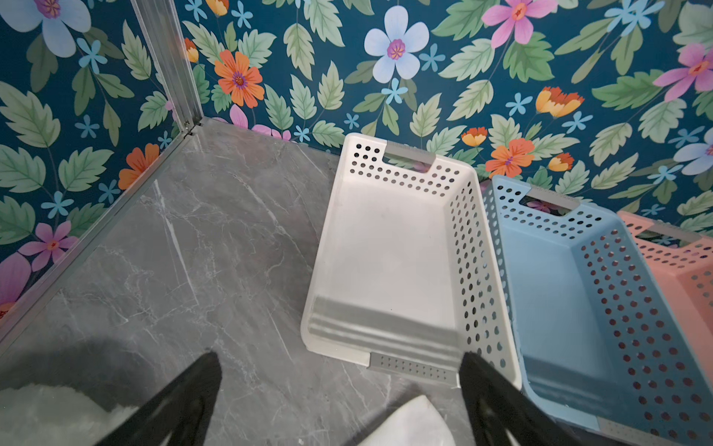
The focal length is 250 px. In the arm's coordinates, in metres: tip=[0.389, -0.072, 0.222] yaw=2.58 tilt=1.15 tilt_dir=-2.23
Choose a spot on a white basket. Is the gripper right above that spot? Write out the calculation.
White basket: at (404, 305)
Spot straight below the gripper: (304, 410)
Gap right in the picture ≈ 0.122 m
Gap up in the picture ≈ 0.107 m
Picture right, in the arm's axes = (cos(yaw), sin(yaw)) = (cos(2.58), sin(2.58)) = (-0.846, 0.533)
Picture up, in the arm's axes = (-sin(yaw), cos(yaw)) = (-0.533, -0.846)
Move = gap right × picture right + gap up × picture up = 0.122 × (-0.846, 0.533) + 0.107 × (-0.533, -0.846) = (-0.160, -0.025) m
New position = tip + move = (0.389, -0.072) + (-0.160, -0.025) = (0.229, -0.097) m
Length of the move = √((-0.160)² + (-0.025)²) = 0.162 m
Lined up (within 0.02 m)? 0.162 ≥ 0.02, so no
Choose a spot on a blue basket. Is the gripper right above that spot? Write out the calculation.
Blue basket: at (612, 375)
Spot straight below the gripper: (304, 410)
Gap right in the picture ≈ 0.399 m
Gap up in the picture ≈ 0.037 m
Picture right, in the arm's axes = (cos(yaw), sin(yaw)) = (cos(2.58), sin(2.58)) = (-0.846, 0.533)
Picture up, in the arm's axes = (-sin(yaw), cos(yaw)) = (-0.533, -0.846)
Move = gap right × picture right + gap up × picture up = 0.399 × (-0.846, 0.533) + 0.037 × (-0.533, -0.846) = (-0.357, 0.181) m
New position = tip + move = (0.389, -0.072) + (-0.357, 0.181) = (0.032, 0.109) m
Length of the move = √((-0.357)² + 0.181²) = 0.400 m
Lined up (within 0.02 m)? 0.400 ≥ 0.02, so no
